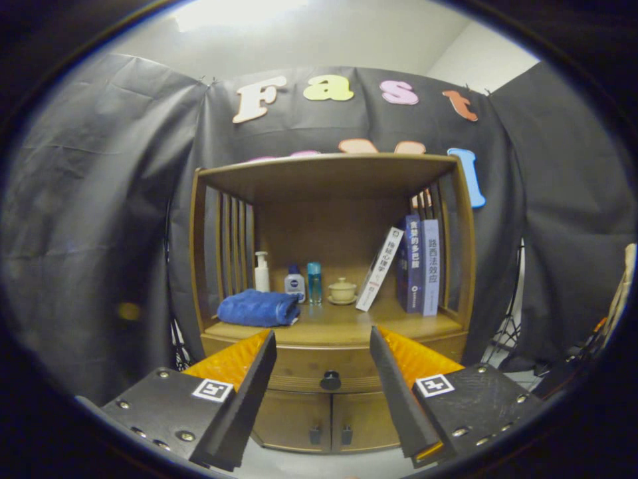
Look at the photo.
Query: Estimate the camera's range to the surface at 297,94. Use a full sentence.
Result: Seen from the camera, the surface at 297,94 lies at a depth of 34.7 inches.
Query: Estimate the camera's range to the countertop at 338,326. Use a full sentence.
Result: Seen from the camera, the countertop at 338,326 lies at a depth of 17.0 inches.
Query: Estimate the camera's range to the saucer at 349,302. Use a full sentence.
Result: Seen from the camera, the saucer at 349,302 lies at a depth of 23.3 inches.
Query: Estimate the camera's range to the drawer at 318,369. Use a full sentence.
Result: Seen from the camera, the drawer at 318,369 lies at a depth of 12.8 inches.
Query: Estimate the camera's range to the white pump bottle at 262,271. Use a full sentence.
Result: Seen from the camera, the white pump bottle at 262,271 lies at a depth of 25.1 inches.
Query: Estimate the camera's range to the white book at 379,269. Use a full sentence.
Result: Seen from the camera, the white book at 379,269 lies at a depth of 20.6 inches.
